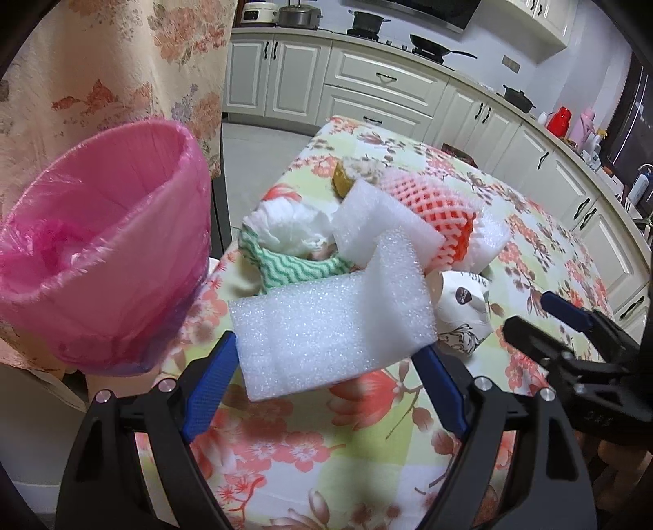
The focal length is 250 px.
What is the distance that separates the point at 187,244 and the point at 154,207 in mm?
54

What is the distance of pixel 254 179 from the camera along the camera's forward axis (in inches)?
48.90

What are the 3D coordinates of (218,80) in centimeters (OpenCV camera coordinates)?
(-23.1, -41.1, 39.8)

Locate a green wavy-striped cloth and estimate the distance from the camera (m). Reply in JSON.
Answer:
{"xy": [294, 265], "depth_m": 0.165}

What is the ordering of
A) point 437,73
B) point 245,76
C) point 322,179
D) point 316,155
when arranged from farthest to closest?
point 245,76 > point 437,73 > point 316,155 > point 322,179

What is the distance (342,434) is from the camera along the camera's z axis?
13.9cm

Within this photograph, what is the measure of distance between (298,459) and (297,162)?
31.4 cm

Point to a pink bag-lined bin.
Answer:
(102,245)

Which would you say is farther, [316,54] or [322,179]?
[316,54]

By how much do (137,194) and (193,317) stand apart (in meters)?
0.227

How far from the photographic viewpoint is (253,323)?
11.6 centimetres

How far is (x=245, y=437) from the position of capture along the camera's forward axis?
0.417 feet

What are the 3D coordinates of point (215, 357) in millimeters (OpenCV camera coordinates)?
(-44, 36, 91)

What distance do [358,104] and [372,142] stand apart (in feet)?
4.247

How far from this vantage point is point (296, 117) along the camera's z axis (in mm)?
1516

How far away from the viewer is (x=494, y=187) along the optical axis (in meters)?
0.410

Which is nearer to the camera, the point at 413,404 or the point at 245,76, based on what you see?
the point at 413,404

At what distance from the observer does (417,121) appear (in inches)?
53.44

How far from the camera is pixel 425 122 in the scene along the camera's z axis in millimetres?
1348

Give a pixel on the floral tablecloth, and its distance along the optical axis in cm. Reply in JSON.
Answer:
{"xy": [327, 449], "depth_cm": 13.2}

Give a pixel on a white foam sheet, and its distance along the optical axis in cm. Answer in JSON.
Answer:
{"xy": [327, 322], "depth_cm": 11.7}
